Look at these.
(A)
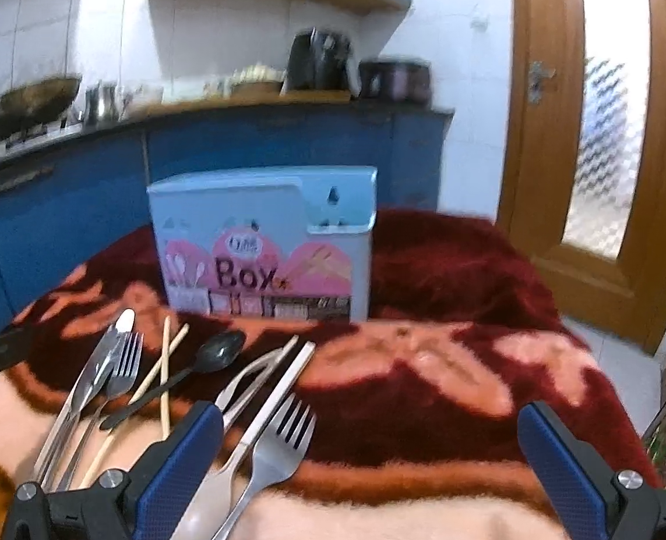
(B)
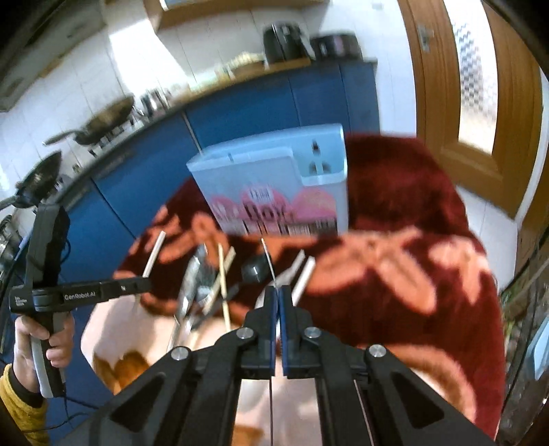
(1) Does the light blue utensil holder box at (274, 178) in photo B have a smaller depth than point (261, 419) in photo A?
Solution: Nope.
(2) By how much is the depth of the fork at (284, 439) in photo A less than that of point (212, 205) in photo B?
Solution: 11.3 centimeters.
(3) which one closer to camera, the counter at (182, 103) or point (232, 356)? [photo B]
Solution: Point (232, 356).
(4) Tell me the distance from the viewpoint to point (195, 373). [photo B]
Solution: 6.0 centimeters.
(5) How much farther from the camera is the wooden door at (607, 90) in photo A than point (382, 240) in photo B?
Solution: 68.8 centimeters.
